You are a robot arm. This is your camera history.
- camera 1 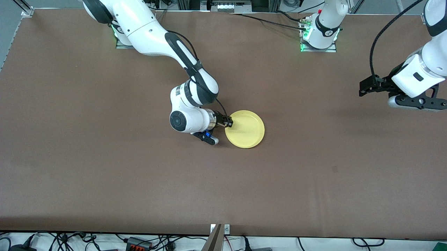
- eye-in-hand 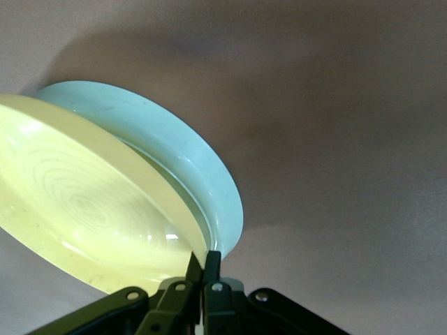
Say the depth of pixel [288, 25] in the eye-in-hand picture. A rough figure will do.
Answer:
109 mm.
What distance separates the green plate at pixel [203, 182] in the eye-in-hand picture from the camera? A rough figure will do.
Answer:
155 mm.
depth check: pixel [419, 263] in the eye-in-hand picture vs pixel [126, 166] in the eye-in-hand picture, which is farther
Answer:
Pixel [419, 263] in the eye-in-hand picture.
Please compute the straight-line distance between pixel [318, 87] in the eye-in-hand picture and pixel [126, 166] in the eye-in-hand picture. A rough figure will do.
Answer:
90 mm.
